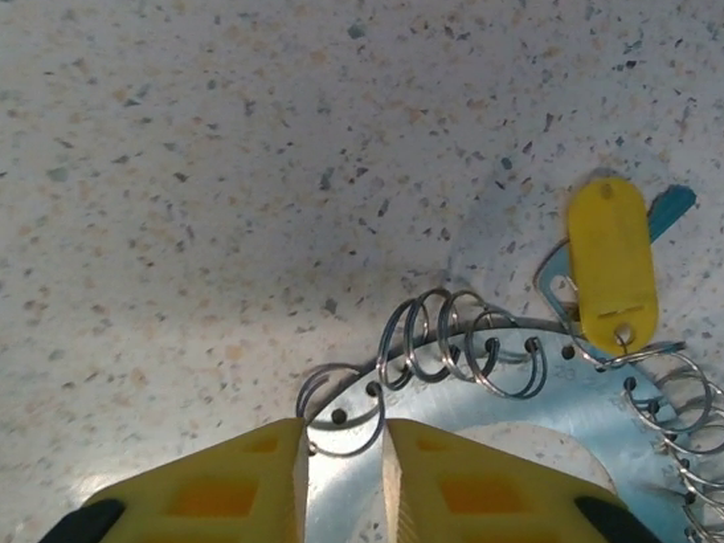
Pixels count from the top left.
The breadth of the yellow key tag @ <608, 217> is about 0.02 m.
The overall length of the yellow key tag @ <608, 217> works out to 0.05 m.
